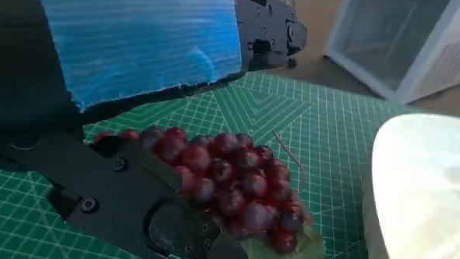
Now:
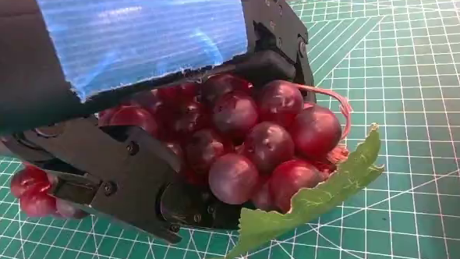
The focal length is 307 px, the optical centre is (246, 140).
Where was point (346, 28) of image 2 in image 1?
[289, 105]
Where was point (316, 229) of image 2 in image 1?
hidden
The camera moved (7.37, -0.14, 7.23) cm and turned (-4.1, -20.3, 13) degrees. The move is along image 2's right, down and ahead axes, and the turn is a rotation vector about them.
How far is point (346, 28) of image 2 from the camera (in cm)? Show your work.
Match in image 1: (289, 105)
Lens distortion: small
Without the rotation = (289, 105) rotated by (4.1, 20.3, -13) degrees = (398, 53)
Shift in x = 398 - 346 = 52 px
Pixels from centre = 398 - 246 = 152 px
Depth = (focal length * move right - pixels from centre * move ahead) / shift = (307 * 7.37 - 152 * 7.23) / 52 = (2262.59 - 1098.96) / 52 = 1163.63 / 52 = 22.4 cm
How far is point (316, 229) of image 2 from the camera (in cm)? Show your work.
Match in image 1: hidden, so can't triangulate
Depth by eye: about 12.8 cm
